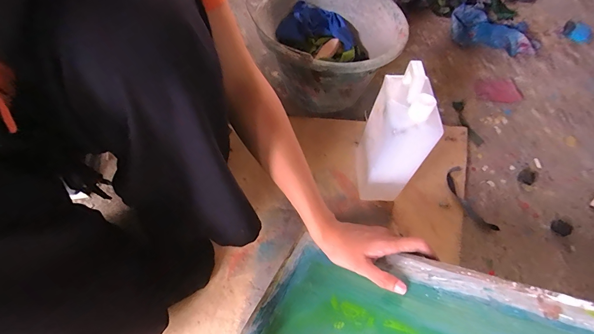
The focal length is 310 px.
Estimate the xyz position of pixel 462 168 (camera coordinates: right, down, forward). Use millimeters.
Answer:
(294, 2, 550)

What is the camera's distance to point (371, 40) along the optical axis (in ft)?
2.00

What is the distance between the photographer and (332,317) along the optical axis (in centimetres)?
34.5

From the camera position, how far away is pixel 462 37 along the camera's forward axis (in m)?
0.72

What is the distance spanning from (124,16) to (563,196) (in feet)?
2.22

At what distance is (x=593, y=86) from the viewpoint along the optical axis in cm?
66.5

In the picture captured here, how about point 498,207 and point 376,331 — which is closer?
point 376,331

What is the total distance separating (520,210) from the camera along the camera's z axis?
20.38 inches

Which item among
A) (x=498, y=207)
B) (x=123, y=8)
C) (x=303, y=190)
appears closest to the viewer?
(x=123, y=8)

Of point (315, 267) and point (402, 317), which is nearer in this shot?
point (402, 317)

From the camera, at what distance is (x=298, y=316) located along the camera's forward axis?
36.5 centimetres

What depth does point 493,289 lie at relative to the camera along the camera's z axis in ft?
0.94

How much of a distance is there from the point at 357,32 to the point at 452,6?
309 mm

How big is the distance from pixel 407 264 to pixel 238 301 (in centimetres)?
24.5

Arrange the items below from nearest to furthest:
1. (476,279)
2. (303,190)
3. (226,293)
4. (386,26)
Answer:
(476,279), (303,190), (226,293), (386,26)

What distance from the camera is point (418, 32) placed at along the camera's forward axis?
2.424 ft

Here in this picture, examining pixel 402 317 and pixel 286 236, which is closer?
pixel 402 317

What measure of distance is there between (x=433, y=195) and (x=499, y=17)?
54.7 centimetres

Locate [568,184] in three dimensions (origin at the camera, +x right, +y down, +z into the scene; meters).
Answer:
(0.481, 0.031, 0.549)

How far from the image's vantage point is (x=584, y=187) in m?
0.55

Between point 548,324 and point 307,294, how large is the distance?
0.23 m

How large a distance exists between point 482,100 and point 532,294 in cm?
49.8

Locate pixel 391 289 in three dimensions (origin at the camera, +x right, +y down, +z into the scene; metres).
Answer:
(0.099, 0.129, 0.325)
